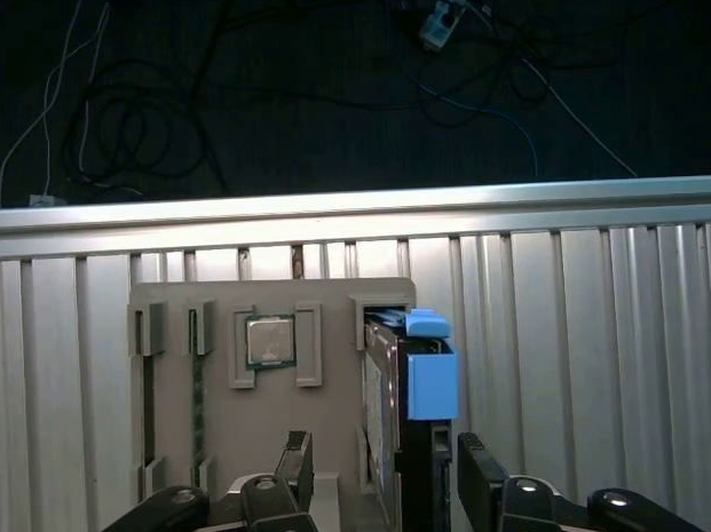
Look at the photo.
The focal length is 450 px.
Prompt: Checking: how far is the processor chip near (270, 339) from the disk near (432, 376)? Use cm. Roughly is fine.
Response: About 16 cm

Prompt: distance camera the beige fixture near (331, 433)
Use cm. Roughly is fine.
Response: About 32 cm

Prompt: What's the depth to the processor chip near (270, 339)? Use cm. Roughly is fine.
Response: About 32 cm

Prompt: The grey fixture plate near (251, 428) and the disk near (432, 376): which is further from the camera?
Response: The grey fixture plate

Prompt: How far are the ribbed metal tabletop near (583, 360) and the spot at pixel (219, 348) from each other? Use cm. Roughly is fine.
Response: About 27 cm

